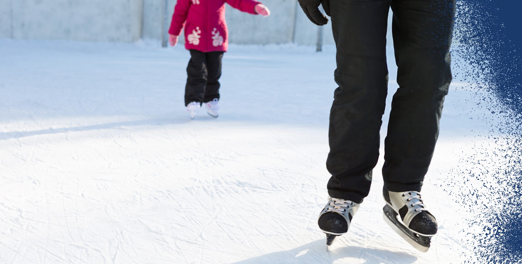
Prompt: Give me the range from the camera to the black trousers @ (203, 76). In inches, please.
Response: From the viewpoint of this photo, the black trousers @ (203, 76) is 167.2 in away.

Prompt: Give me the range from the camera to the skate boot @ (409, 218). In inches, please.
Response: From the viewpoint of this photo, the skate boot @ (409, 218) is 100.0 in away.

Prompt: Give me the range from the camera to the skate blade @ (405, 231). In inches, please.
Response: From the viewpoint of this photo, the skate blade @ (405, 231) is 101.1 in away.

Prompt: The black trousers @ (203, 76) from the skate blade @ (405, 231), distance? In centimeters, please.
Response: Taking depth into account, the black trousers @ (203, 76) and the skate blade @ (405, 231) are 201.6 cm apart.

